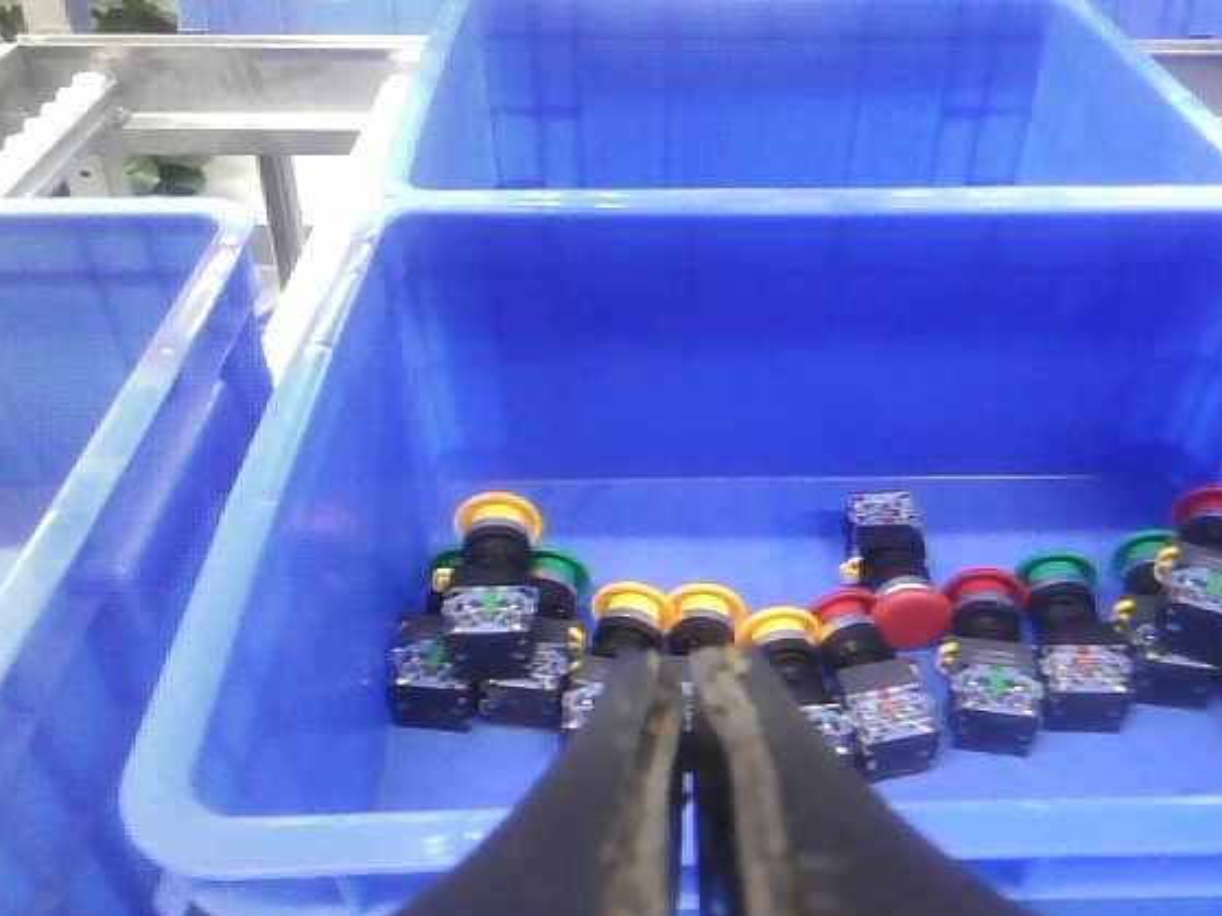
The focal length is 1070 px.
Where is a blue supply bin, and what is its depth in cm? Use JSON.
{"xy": [562, 97], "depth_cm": 76.3}
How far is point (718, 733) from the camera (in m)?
0.11
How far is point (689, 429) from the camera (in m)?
0.56
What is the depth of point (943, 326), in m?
0.52
